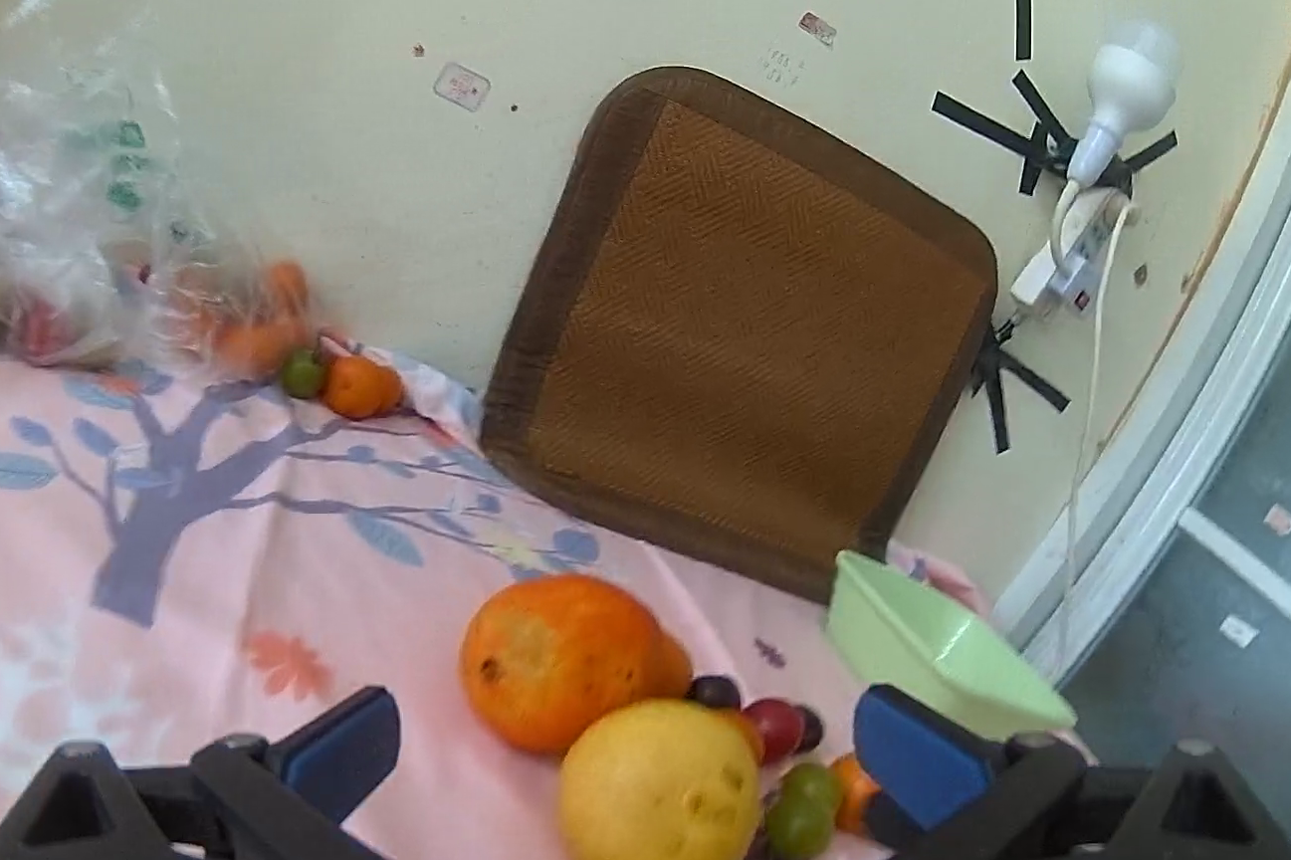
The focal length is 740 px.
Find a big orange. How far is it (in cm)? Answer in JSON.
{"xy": [560, 657], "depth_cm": 22.8}
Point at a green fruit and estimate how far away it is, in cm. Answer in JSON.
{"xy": [304, 371], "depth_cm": 39.9}
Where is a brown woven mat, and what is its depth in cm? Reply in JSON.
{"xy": [750, 332], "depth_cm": 53.9}
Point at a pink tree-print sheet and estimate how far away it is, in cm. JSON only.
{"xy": [123, 554], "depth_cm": 21.0}
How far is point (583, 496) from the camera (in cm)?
49.0
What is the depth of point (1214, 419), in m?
0.609
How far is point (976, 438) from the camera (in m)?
0.670
